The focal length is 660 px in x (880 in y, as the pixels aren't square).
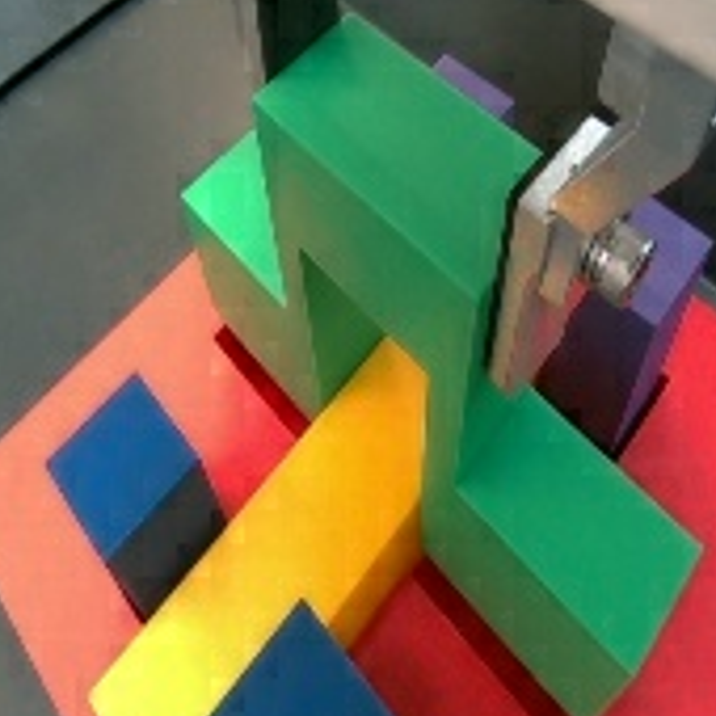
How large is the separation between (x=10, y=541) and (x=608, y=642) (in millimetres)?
191

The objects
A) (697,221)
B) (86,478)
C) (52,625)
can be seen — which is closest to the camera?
(86,478)

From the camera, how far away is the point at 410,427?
0.198 m

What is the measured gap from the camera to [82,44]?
42.6 centimetres

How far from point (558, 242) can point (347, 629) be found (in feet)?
0.378

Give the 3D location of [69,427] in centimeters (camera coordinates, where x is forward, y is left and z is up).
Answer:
(24.0, 10.5, -1.9)

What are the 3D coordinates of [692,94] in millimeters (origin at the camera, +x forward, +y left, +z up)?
(85, -44, 26)

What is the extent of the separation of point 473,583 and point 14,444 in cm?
16.8

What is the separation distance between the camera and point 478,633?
0.740ft

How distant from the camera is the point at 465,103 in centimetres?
14.4

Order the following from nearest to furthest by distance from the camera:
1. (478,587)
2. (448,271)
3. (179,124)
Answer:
(448,271), (478,587), (179,124)

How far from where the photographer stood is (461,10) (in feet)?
1.161

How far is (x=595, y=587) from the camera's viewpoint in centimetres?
15.4

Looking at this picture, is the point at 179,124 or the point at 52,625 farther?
the point at 179,124

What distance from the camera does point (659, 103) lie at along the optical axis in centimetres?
8.9

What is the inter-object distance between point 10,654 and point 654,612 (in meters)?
0.240

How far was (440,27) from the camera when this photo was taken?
0.372 m

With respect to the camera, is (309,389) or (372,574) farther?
(309,389)

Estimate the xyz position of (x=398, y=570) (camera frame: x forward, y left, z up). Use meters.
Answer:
(0.202, -0.012, -0.049)

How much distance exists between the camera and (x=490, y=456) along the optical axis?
6.74 inches

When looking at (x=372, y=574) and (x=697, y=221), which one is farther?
(x=697, y=221)

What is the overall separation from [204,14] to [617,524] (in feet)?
1.214

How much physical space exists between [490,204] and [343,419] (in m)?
0.086
